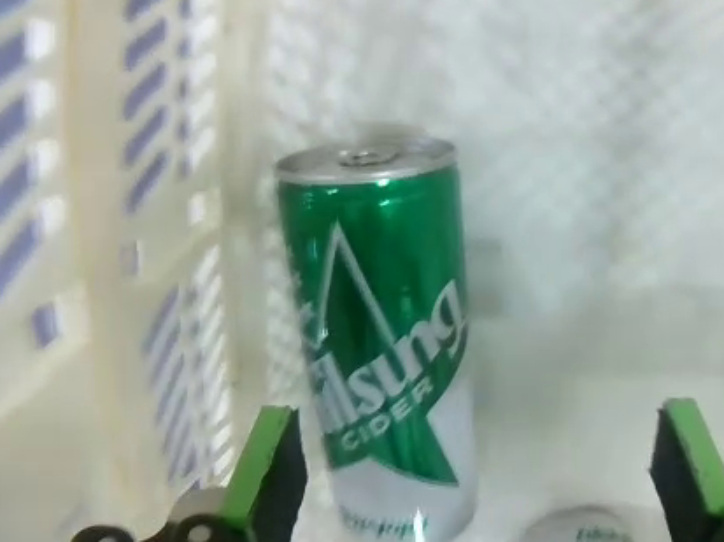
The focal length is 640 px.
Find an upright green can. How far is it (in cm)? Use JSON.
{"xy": [383, 344], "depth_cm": 16.7}
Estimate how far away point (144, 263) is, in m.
0.148
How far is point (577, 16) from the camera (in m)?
0.181
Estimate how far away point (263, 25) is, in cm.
18.6
